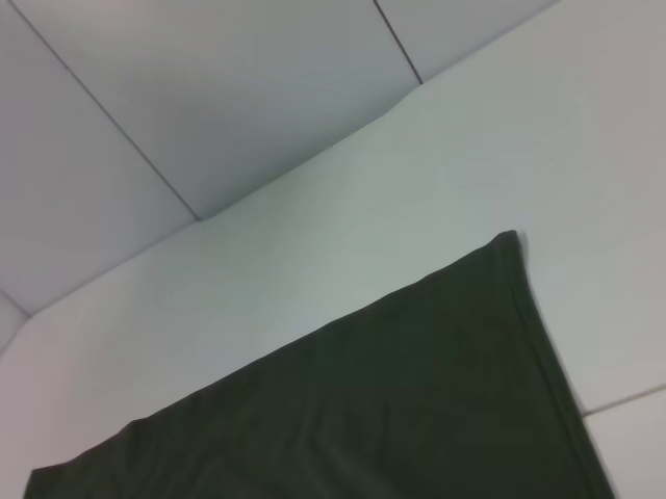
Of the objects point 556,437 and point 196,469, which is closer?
point 556,437

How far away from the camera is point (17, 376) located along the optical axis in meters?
0.93

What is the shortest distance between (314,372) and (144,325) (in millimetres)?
361

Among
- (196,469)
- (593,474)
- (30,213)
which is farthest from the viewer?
(30,213)

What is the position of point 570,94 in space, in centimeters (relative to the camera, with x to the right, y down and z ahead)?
(21.7, -14.8, 59.6)

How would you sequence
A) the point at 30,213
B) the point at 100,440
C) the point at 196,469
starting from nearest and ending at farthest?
the point at 196,469 → the point at 100,440 → the point at 30,213

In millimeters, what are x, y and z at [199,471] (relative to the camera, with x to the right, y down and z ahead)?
(-108, 170, 491)

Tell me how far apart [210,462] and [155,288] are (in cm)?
41.5

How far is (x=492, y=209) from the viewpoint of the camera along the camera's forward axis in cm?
52.7

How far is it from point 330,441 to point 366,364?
0.07 m

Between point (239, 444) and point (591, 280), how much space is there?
282mm

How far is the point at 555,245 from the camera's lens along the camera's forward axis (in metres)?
0.45

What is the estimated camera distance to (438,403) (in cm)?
39.6

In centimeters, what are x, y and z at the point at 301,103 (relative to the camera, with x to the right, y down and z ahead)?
(-5.1, -20.0, 84.9)

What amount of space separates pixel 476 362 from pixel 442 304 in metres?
0.07

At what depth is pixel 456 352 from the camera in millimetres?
422

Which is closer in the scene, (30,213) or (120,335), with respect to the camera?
(120,335)

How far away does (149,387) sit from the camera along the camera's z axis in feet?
2.15

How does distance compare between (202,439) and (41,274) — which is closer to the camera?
(202,439)

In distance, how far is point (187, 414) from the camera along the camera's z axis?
564 mm

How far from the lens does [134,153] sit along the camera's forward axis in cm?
89.9

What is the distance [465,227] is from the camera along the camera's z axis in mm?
530

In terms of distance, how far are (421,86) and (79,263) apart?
605mm
